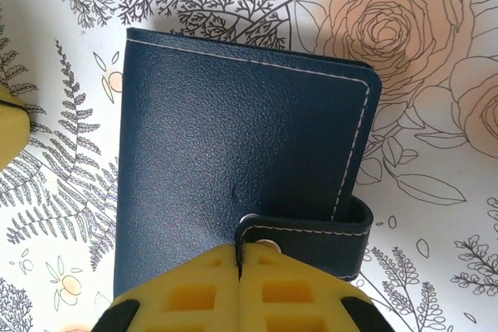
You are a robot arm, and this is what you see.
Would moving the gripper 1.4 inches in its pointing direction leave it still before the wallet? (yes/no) no
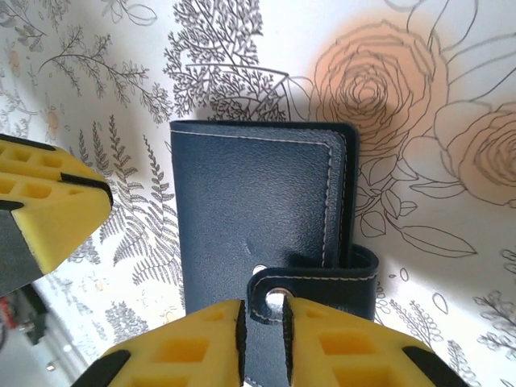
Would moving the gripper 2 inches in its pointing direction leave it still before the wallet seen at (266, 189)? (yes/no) no
